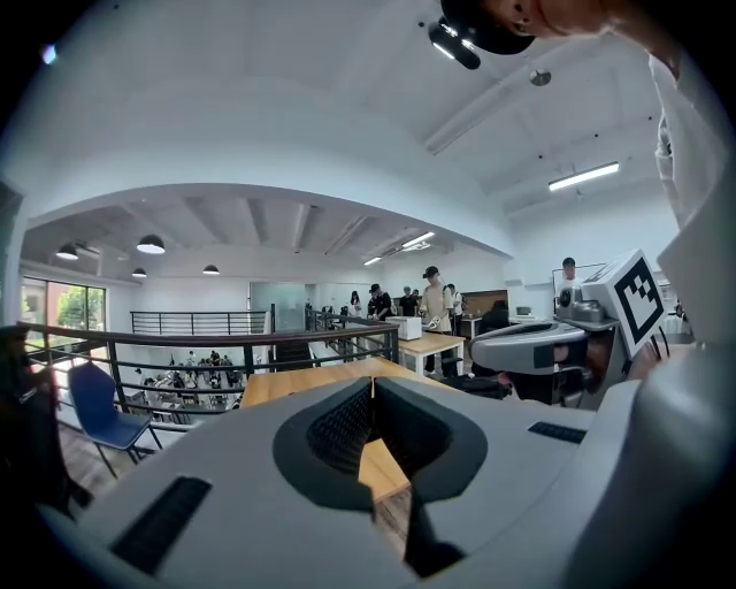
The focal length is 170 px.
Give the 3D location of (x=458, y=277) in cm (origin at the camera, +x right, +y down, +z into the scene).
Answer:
(268.8, -44.9, 480.5)

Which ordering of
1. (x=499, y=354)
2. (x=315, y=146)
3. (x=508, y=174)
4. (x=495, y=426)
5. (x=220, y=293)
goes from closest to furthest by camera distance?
1. (x=495, y=426)
2. (x=499, y=354)
3. (x=315, y=146)
4. (x=508, y=174)
5. (x=220, y=293)

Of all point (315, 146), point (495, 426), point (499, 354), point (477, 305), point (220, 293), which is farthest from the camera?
point (220, 293)

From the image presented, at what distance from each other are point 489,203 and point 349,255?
496.5 cm

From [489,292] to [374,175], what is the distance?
4137mm

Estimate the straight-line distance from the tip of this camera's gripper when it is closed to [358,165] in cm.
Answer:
199.4

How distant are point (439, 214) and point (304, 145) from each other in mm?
1737

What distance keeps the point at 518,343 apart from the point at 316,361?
1.390 m

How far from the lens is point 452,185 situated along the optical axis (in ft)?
7.492

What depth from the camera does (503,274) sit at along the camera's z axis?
3657 mm

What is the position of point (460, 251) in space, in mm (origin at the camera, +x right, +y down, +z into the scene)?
(2766, -1240, 4746)

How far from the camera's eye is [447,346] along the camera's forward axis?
175.8cm

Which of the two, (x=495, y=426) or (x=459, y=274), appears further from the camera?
(x=459, y=274)

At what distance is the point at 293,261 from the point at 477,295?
616.8 cm

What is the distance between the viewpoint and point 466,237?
229.6cm

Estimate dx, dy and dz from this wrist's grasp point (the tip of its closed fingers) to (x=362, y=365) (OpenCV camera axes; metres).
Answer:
(-0.042, 0.476, 1.105)

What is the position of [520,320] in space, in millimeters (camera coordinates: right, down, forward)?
(3200, 576, 2935)

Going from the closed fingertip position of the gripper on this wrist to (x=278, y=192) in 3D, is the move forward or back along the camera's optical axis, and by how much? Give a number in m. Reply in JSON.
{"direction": "forward", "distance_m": 1.115}

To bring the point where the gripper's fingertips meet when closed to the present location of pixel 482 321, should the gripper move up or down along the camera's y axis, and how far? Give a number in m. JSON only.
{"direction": "down", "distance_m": 0.249}

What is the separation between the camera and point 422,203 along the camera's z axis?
190.5 centimetres

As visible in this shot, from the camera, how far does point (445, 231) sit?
6.968 feet

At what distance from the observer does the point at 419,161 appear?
200.0 cm

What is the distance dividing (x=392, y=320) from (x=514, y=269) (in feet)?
11.054

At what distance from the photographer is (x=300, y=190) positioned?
1.252m

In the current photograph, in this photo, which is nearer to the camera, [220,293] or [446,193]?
[446,193]

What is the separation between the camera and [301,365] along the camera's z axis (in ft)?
4.091

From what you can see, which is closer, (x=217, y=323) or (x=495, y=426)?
(x=495, y=426)
